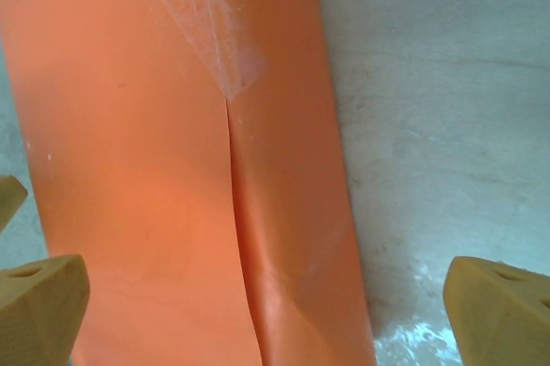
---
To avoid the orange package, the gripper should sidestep right.
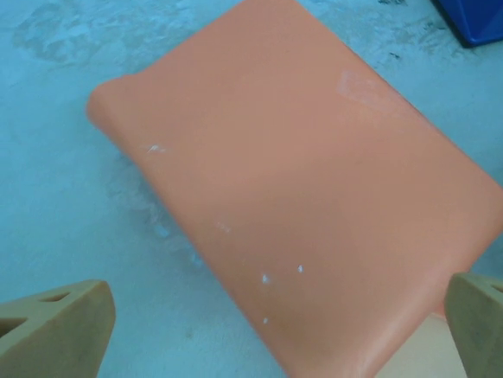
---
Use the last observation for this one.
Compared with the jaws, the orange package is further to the right in the image.
